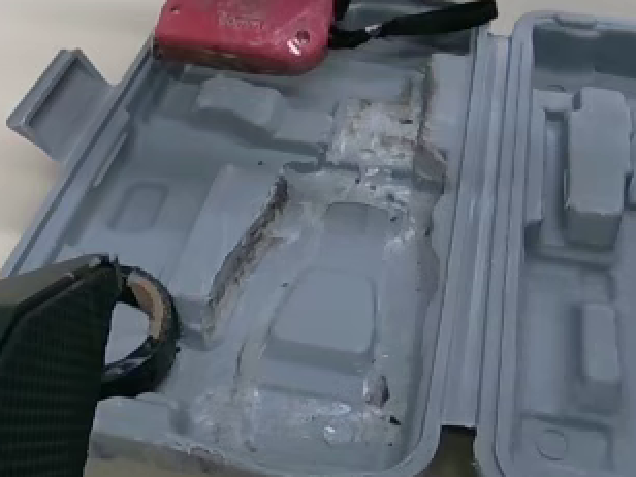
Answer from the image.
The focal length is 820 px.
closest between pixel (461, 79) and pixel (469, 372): pixel (469, 372)
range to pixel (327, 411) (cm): 20.2
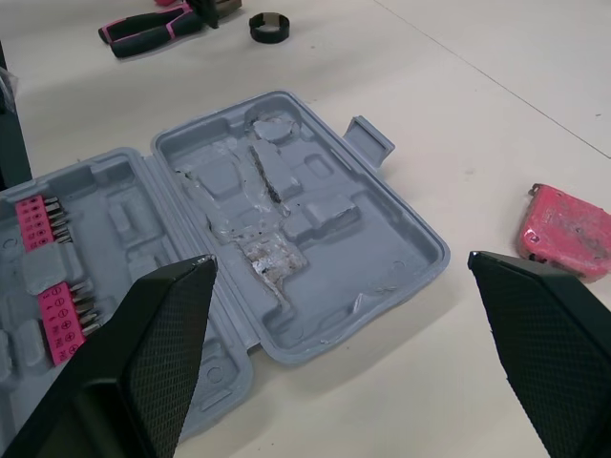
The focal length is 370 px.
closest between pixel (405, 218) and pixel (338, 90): pixel (405, 218)
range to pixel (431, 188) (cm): 27.2
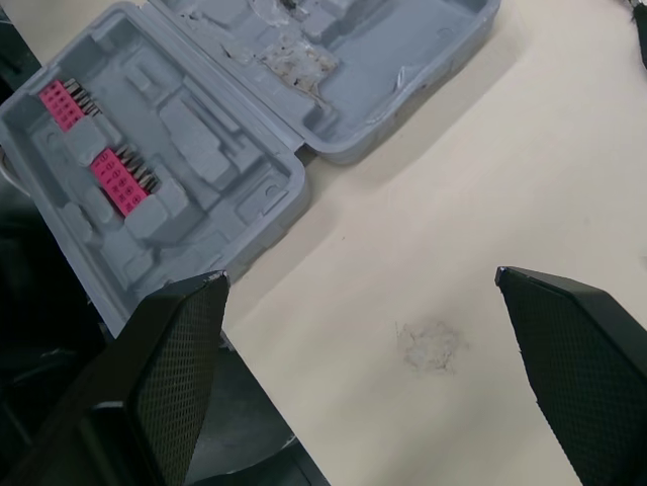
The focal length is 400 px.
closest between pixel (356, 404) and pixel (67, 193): pixel (356, 404)
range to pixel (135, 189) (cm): 20.9
